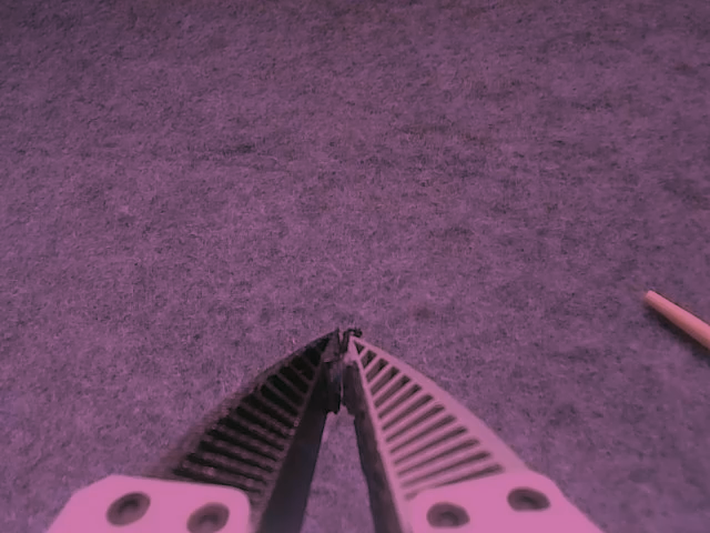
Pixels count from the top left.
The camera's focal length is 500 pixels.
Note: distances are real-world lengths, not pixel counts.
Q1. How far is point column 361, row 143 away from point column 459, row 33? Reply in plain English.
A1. 66 mm

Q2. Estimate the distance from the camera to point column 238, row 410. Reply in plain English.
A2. Maybe 98 mm.

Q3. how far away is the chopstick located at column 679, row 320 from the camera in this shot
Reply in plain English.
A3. Its depth is about 149 mm.

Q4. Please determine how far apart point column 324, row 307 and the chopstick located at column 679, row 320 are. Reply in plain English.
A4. 111 mm or so.

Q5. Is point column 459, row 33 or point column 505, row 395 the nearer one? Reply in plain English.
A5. Point column 505, row 395 is the nearer one.

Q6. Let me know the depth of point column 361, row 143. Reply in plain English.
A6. About 203 mm.

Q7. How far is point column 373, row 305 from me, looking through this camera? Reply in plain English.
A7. It's 174 mm away.

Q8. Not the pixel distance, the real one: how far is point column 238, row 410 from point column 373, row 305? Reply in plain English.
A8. I'd say 83 mm.

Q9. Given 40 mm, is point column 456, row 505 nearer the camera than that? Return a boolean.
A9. false

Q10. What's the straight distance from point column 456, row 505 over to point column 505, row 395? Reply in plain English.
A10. roughly 87 mm

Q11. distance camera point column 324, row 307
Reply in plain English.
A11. Maybe 178 mm.

